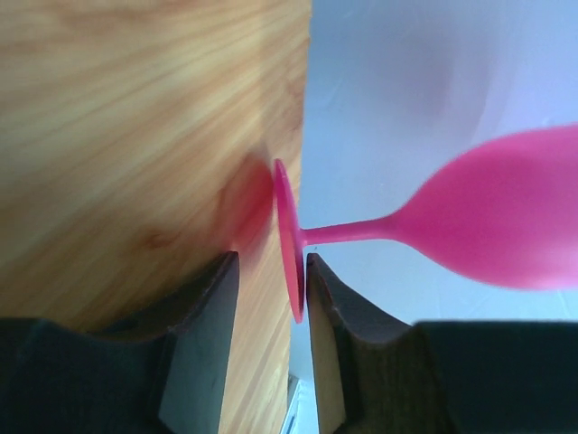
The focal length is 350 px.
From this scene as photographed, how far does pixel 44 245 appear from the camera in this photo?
0.214ft

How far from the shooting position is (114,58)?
2.81 inches

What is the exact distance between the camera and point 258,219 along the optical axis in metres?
0.180

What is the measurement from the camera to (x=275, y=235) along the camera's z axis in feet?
0.722

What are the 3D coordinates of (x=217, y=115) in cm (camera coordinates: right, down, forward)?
(-2.3, -3.3, 11.7)

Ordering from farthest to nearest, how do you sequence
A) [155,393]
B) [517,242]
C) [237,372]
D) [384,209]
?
[384,209] > [237,372] > [517,242] > [155,393]

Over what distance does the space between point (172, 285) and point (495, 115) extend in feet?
0.774

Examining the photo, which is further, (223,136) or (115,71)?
(223,136)

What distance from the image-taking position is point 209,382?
3.62 inches

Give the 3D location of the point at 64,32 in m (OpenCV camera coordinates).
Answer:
(-0.038, -0.032, 0.060)

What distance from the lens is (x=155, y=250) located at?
0.100 metres

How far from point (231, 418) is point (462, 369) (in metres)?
0.227

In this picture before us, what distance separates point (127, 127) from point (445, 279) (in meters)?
0.330

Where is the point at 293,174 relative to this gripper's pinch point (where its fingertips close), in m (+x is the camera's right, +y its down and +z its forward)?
(0.011, -0.045, 0.076)

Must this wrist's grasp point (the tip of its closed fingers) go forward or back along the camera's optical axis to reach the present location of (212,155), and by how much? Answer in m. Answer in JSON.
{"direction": "back", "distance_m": 0.029}

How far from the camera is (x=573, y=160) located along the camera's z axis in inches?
5.33

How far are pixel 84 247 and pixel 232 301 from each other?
0.064 meters

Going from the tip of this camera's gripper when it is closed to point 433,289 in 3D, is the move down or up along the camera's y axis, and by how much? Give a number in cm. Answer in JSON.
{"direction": "down", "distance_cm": 5.5}

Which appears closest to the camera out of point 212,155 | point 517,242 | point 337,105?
point 212,155

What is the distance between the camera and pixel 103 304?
8.4 cm

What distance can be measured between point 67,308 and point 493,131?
268mm

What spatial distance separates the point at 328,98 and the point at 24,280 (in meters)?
0.238

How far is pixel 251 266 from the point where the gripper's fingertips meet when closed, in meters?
0.040

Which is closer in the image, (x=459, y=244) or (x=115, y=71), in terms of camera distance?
(x=115, y=71)

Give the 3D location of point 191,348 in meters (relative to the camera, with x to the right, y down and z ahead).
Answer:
(-0.020, 0.028, 0.074)

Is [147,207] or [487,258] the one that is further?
[487,258]

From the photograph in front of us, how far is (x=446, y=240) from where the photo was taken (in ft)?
0.505
